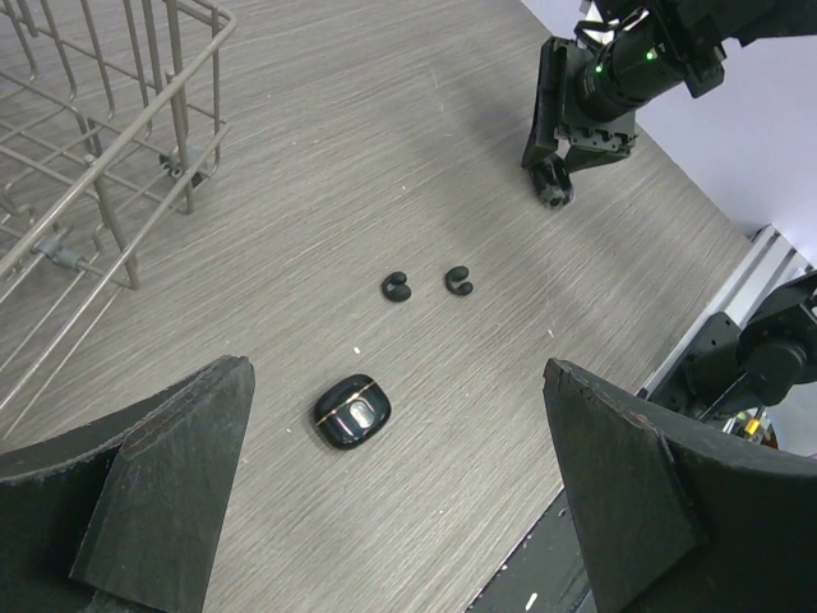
Measured at the fingertips, my distance to the black rounded-square box at (351, 411) is 20 centimeters.
